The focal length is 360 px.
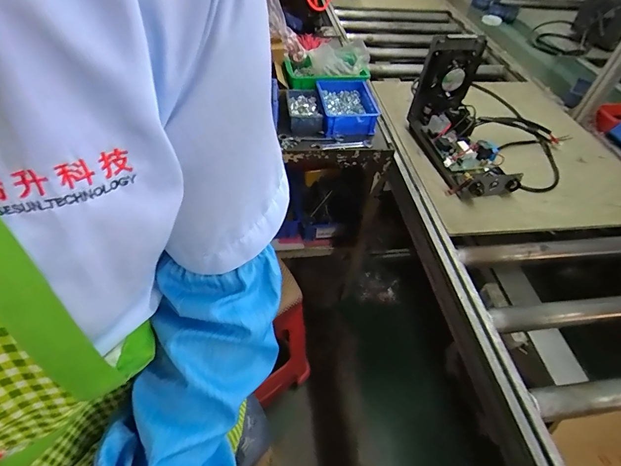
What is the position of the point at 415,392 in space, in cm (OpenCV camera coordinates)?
(42.9, 65.4, 149.3)

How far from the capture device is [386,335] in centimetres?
160.2

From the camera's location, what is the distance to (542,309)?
0.679 meters

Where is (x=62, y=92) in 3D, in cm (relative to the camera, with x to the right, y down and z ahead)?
(-8.5, -4.8, 12.4)

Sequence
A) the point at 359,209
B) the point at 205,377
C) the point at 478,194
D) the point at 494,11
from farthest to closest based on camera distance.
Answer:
1. the point at 494,11
2. the point at 359,209
3. the point at 478,194
4. the point at 205,377

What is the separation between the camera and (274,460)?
1.090m

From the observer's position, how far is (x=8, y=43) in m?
0.112

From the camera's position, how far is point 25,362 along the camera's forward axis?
16.5cm

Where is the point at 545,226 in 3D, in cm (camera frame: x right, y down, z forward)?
(53.6, -1.5, 82.9)

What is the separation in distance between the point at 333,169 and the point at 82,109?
51.60 inches

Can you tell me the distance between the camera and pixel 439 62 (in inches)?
37.99

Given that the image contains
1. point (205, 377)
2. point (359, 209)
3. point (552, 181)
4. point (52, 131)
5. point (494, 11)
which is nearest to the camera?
point (52, 131)

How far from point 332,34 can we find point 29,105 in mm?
1654

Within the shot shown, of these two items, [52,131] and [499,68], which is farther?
[499,68]

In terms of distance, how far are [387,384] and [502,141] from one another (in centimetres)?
108.6

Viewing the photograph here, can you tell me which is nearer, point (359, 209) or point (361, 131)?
point (361, 131)

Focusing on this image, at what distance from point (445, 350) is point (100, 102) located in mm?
1468

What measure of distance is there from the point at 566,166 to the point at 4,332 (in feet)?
3.944

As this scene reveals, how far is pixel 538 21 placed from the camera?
1928mm

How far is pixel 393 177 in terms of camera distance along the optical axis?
95.4 cm

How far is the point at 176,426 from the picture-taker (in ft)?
0.914

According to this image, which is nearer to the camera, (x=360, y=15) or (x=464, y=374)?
(x=464, y=374)

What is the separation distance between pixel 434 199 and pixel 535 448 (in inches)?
20.57
